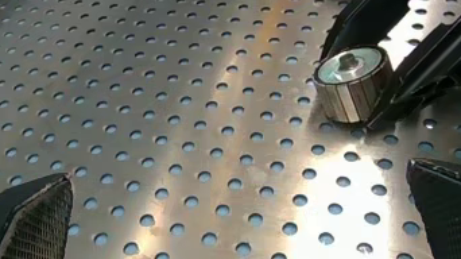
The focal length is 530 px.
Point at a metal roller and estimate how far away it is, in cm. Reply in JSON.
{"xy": [352, 77], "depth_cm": 24.5}
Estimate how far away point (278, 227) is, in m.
0.221
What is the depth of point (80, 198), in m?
0.249
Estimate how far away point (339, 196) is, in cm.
22.8
